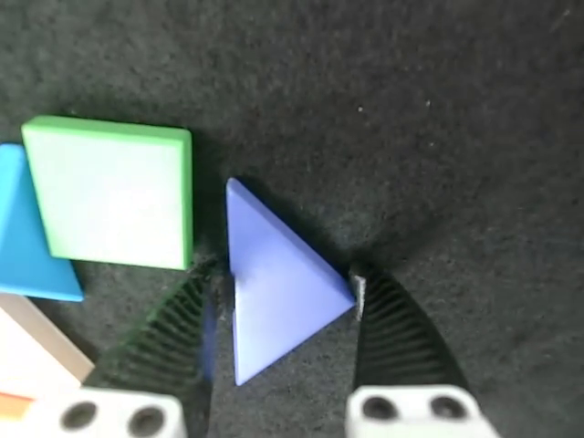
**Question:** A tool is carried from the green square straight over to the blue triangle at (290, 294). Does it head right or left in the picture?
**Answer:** right

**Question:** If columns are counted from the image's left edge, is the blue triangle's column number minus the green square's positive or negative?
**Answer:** positive

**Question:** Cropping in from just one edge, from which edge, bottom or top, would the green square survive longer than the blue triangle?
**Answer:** bottom

